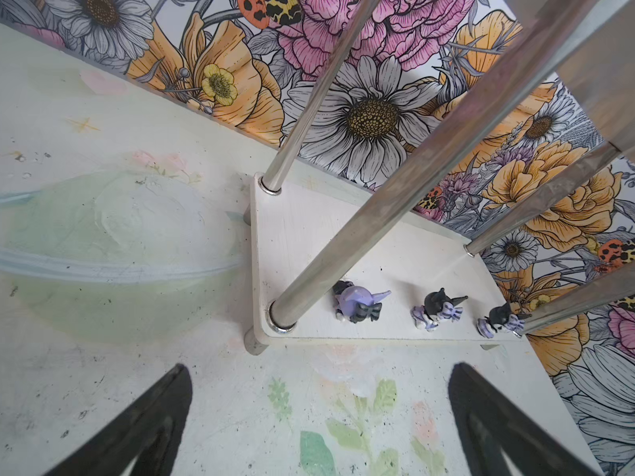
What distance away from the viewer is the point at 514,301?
76.1cm

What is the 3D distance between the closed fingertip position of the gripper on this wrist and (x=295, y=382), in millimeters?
211

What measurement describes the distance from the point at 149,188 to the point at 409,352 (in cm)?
40.6

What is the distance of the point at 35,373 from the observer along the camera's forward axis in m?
0.192

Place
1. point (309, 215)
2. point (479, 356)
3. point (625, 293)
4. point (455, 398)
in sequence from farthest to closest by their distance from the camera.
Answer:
point (479, 356), point (625, 293), point (309, 215), point (455, 398)

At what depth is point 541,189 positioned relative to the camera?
0.471 metres

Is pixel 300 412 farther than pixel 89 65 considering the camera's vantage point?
No

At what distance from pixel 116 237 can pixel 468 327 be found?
458mm

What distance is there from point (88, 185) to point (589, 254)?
0.981m

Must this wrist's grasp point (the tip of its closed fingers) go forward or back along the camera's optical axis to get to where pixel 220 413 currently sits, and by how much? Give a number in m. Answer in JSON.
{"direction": "forward", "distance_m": 0.140}

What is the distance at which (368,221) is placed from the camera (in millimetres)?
153

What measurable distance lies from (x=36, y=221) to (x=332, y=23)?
438mm

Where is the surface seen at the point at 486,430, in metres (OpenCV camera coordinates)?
(0.050, 0.053, 0.079)

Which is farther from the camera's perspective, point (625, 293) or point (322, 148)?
point (322, 148)

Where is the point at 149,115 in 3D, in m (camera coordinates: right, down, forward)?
(-0.243, -0.167, 0.387)

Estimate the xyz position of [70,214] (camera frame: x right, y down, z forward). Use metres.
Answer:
(-0.236, -0.021, 0.259)

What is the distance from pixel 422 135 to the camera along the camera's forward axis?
573mm

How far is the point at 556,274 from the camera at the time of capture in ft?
2.263

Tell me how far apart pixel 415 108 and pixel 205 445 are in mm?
575

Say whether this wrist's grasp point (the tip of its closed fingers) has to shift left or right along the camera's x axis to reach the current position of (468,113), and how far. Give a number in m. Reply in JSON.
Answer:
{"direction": "right", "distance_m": 0.063}

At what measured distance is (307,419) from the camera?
0.271m

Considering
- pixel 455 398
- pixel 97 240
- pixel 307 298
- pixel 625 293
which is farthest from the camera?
pixel 625 293

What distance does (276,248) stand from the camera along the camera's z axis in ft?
0.934

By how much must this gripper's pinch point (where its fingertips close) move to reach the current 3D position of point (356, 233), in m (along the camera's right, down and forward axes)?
(0.023, -0.051, 0.065)

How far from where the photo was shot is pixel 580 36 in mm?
86

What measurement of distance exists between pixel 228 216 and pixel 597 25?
34.9cm

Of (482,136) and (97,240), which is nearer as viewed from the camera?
(482,136)
